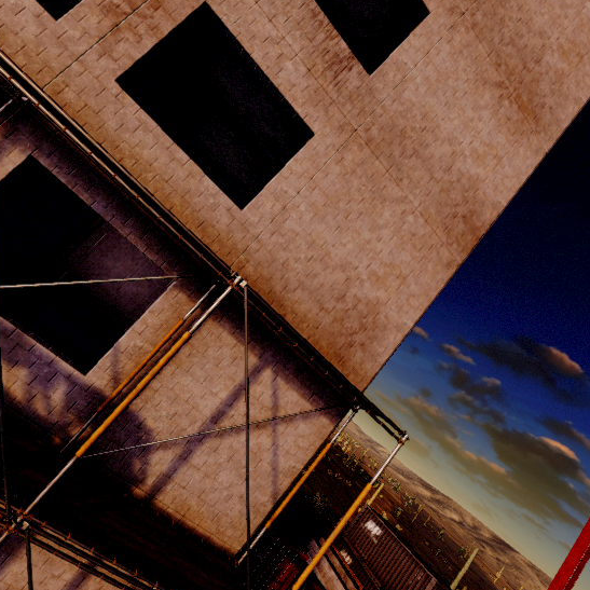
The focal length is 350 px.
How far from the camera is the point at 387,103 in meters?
7.58

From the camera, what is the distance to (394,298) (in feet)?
25.9

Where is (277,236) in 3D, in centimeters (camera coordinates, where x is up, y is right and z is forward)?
(114, -35, 682)

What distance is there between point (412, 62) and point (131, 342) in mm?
8212

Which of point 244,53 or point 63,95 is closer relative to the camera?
point 63,95

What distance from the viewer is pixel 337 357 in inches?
293

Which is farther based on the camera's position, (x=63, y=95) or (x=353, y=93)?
(x=353, y=93)

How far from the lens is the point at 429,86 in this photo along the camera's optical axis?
7.96 m

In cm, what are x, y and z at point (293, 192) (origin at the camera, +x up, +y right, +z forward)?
(202, -4, 690)

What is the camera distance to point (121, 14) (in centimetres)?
567

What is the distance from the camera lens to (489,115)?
863 cm

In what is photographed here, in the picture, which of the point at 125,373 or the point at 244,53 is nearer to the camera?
the point at 125,373

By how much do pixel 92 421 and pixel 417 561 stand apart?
21.0 m

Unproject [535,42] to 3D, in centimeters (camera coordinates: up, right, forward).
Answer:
(627, 596, 904)

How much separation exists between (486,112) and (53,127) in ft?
30.0

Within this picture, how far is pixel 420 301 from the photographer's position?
26.8ft

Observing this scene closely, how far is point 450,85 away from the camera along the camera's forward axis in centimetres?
816

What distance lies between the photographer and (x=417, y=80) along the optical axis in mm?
7835

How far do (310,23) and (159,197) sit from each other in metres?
4.54

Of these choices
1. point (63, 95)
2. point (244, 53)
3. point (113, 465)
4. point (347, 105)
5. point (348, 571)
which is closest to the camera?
point (63, 95)

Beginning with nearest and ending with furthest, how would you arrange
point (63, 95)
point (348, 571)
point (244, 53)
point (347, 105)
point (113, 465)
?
point (63, 95)
point (113, 465)
point (244, 53)
point (347, 105)
point (348, 571)

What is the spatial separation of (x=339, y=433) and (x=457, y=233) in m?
5.41

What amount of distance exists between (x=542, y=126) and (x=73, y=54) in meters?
10.6
